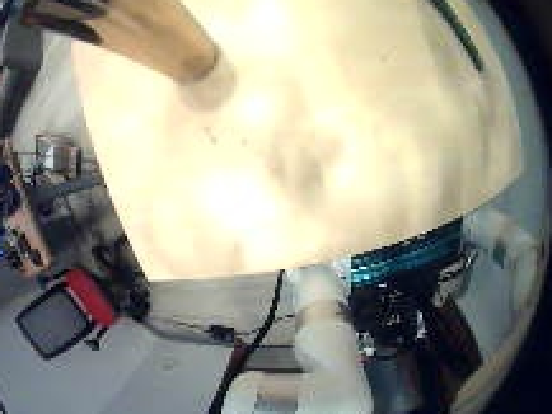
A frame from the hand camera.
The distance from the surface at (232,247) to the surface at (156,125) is 286 mm.
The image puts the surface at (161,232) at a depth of 361 mm.
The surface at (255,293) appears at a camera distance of 1280 mm.
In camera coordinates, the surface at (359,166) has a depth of 314 mm.
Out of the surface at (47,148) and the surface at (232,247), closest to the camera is the surface at (232,247).
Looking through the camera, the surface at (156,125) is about 294 mm away.
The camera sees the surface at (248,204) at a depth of 337 mm.
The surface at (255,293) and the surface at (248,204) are 1123 mm apart.
